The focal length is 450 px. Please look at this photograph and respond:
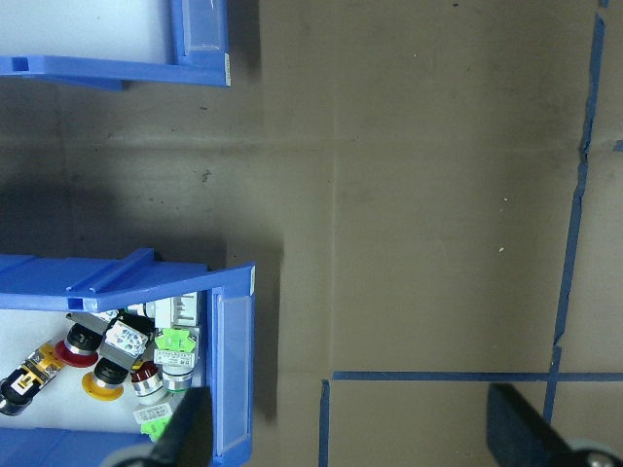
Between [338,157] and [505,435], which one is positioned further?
[338,157]

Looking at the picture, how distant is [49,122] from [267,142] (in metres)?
0.204

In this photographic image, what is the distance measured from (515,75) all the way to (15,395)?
0.538 m

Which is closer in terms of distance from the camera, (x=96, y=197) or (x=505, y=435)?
(x=505, y=435)

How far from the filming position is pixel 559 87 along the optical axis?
1.337 feet

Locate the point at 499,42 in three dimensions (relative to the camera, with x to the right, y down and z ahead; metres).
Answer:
(0.164, -0.170, 0.400)

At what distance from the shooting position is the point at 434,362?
1.536ft

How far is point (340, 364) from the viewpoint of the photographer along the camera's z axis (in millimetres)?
470

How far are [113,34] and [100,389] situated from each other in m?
0.319

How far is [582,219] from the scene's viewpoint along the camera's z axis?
1.425 feet

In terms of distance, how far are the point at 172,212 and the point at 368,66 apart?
0.229m

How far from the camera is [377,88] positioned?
16.11 inches

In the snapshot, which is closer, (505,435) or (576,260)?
(505,435)

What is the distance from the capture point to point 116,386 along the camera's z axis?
1.373 feet

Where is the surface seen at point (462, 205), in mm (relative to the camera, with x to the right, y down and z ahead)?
(142, -26, 432)

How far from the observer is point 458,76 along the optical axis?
16.00 inches

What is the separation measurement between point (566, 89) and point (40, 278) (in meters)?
0.482

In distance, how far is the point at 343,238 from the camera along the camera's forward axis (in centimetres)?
44.0

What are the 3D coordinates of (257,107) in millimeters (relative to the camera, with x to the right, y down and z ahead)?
(-53, -115, 414)

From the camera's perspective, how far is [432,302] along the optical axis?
0.454 meters
